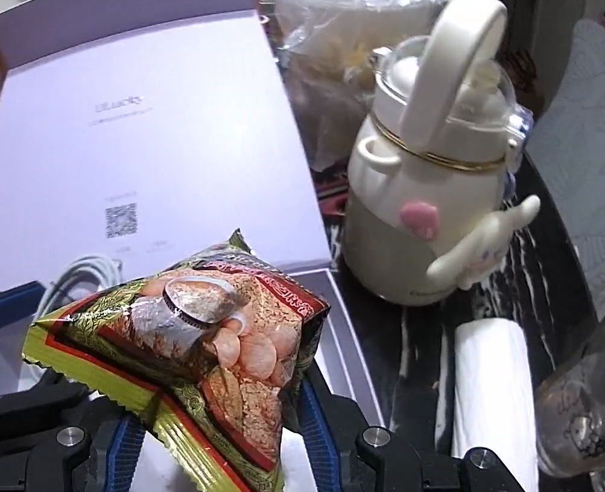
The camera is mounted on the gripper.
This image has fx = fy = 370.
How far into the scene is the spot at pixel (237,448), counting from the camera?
7.5 cm

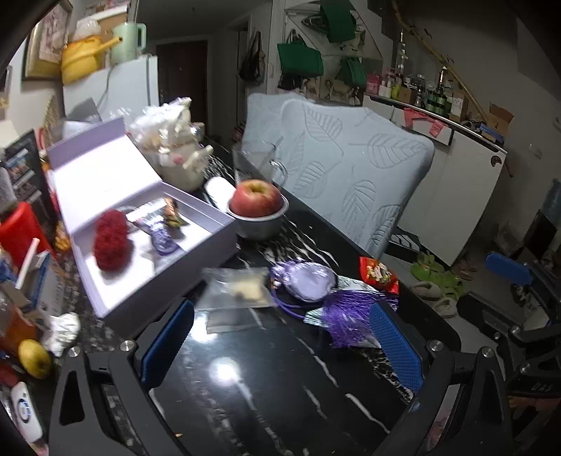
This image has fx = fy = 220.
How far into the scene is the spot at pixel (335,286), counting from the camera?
28.3 cm

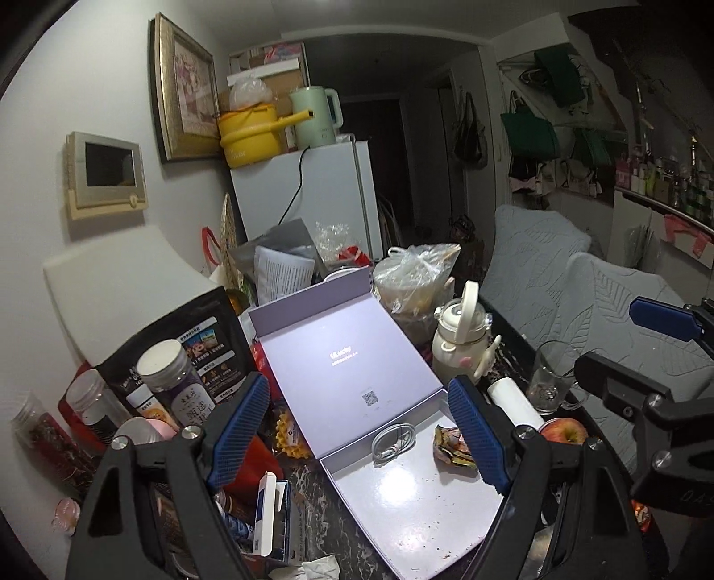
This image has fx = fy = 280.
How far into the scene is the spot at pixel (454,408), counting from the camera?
10.6 cm

